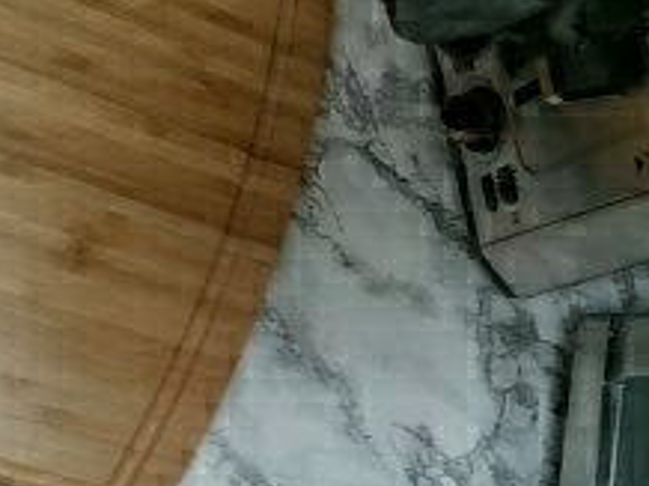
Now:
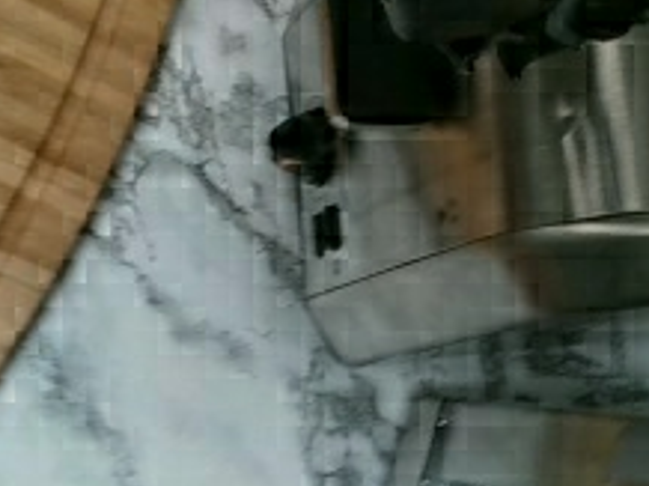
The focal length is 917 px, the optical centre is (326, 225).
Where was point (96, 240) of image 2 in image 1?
[296, 218]
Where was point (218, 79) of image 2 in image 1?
[370, 70]
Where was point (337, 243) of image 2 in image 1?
[515, 197]
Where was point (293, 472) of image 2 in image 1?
[478, 391]
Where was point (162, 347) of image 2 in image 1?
[361, 301]
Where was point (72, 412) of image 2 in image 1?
[301, 362]
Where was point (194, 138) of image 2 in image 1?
[358, 124]
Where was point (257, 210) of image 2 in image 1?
[417, 178]
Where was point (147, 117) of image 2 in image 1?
[320, 111]
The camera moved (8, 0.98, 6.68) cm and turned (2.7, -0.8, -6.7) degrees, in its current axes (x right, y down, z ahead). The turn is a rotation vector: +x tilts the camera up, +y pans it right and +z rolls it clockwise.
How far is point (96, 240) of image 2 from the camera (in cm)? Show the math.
Match in image 1: (296, 218)
Lens distortion: small
Corrected for the turn = (296, 218) rotated by (-2.7, 0.8, 6.7) degrees = (307, 258)
Parallax in x = 307 − 96 = 211 px
Pixels from centre = 307 − 326 = -19 px
Depth = (focal length × move right − pixels from centre × move ahead) / parallax = (917 × 8 − (-19) × 6.68) / 211 = (7336 − (-126.92)) / 211 = 7462.92 / 211 = 35.4 cm
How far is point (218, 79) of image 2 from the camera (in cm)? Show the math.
Match in image 1: (370, 70)
Lens distortion: small
Corrected for the turn = (370, 70) rotated by (-2.7, 0.8, 6.7) degrees = (398, 121)
Parallax in x = 398 − 218 = 180 px
Pixels from centre = 398 − 326 = 72 px
Depth = (focal length × move right − pixels from centre × move ahead) / parallax = (917 × 8 − 72 × 6.68) / 180 = (7336 − 480.96) / 180 = 6855.04 / 180 = 38.1 cm
